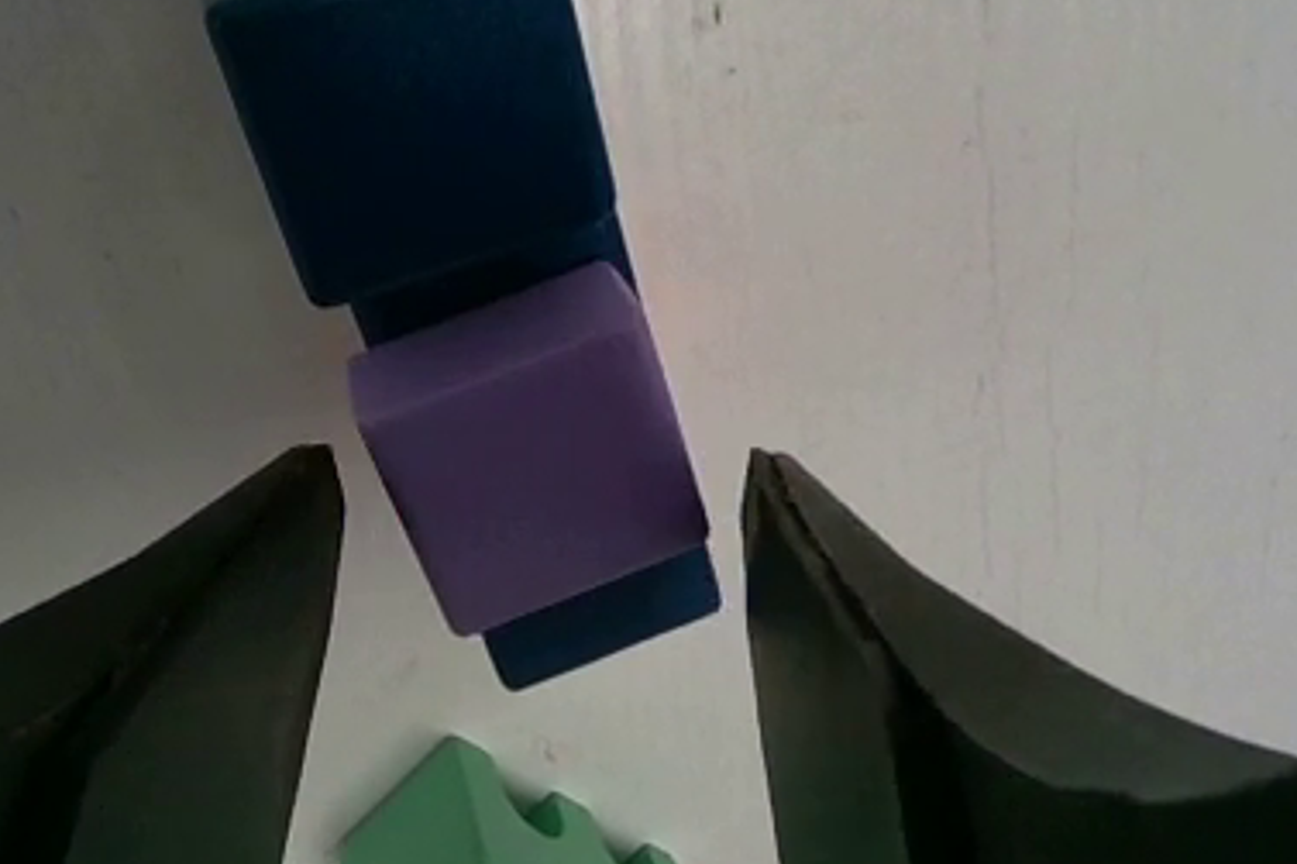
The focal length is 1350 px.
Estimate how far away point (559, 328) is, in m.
0.131
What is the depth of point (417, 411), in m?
0.129
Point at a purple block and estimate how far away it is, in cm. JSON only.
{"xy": [521, 428], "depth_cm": 13.2}
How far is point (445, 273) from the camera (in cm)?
12.4
